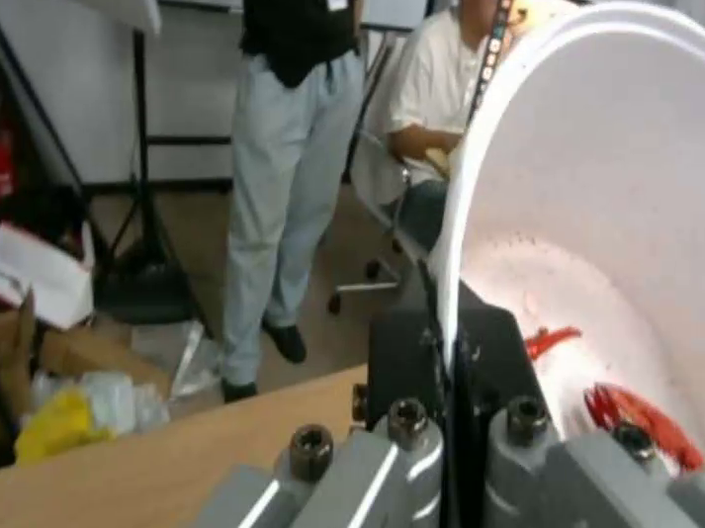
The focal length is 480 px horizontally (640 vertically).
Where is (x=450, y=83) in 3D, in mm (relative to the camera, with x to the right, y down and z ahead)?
(385, -524, 1866)

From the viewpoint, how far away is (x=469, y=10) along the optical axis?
183.2 cm

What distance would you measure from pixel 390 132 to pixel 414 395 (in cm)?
178.4

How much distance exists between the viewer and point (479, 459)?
100 millimetres

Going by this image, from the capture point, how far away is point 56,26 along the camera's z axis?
2.267 m

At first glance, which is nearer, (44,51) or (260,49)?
(260,49)

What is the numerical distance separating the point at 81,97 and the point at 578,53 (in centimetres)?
267.0

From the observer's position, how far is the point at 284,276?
2002 mm

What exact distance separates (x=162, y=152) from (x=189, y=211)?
258 mm

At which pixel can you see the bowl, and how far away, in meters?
(668, 269), 0.217 meters

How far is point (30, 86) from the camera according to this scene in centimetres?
222.2

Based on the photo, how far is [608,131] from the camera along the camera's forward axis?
20.1cm

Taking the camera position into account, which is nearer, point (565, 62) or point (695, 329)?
point (565, 62)

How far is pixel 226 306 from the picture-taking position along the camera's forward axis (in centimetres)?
176.2

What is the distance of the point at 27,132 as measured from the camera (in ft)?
7.411

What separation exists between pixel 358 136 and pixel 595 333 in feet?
6.477

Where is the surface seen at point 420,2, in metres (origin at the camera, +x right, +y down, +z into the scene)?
(0.448, -1.254, 3.117)

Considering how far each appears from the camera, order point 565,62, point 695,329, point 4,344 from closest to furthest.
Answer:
point 565,62, point 695,329, point 4,344
